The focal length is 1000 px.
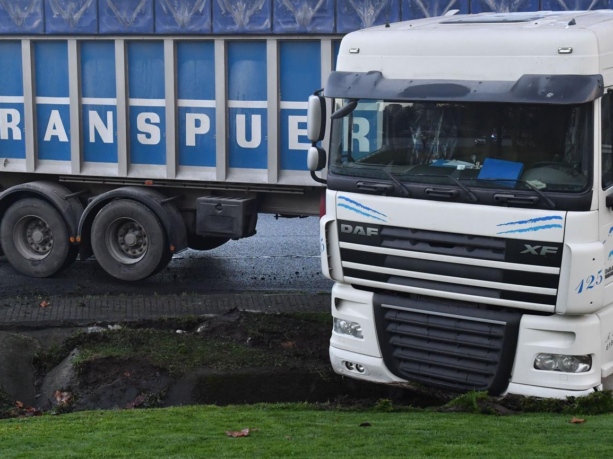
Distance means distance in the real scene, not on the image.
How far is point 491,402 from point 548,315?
2.51 feet

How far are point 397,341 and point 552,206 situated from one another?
1.52 meters

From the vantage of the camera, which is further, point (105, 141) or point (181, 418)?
point (105, 141)

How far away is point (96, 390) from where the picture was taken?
324 inches

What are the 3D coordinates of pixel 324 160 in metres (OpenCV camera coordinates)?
(0.14, -0.54, 7.81)

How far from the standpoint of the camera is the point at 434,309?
6.94 m

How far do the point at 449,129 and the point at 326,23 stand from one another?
13.5 feet

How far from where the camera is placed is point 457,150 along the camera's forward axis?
6809 mm

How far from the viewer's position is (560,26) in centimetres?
663

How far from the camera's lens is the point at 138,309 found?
1065cm

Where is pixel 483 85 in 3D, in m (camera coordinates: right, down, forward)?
(1.18, -0.96, 6.64)

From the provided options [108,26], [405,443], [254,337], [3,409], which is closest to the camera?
[405,443]

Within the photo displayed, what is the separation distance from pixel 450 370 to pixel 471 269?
80 cm

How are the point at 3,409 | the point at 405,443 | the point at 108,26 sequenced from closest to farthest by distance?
the point at 405,443 → the point at 3,409 → the point at 108,26

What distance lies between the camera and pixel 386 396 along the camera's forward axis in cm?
809

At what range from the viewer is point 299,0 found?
10669 mm

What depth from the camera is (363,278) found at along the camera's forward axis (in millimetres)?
7197

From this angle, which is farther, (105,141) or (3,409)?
(105,141)

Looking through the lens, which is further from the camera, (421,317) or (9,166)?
(9,166)

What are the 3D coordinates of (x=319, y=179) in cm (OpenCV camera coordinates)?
(10, -39, 775)

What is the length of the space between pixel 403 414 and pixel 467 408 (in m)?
0.47

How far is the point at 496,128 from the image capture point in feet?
21.9

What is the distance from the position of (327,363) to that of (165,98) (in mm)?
4284
